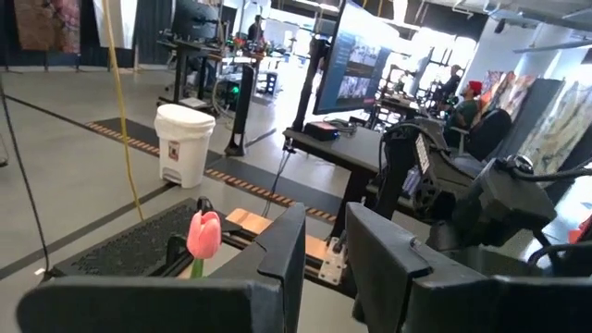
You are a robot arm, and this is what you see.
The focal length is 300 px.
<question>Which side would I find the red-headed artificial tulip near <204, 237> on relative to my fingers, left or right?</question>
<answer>Left.</answer>
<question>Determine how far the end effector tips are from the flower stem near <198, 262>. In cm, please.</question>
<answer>23.4 centimetres.</answer>
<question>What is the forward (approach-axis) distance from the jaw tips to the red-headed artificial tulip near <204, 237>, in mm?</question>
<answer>140 millimetres.</answer>
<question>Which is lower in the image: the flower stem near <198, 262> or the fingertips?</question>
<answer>The flower stem near <198, 262>.</answer>
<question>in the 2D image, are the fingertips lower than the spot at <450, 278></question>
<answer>No.</answer>
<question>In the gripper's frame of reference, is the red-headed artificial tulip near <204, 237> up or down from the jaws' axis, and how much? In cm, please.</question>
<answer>9.7 centimetres down.</answer>
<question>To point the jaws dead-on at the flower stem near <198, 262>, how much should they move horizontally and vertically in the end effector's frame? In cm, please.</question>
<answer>11.2 centimetres left, then 13.6 centimetres down.</answer>
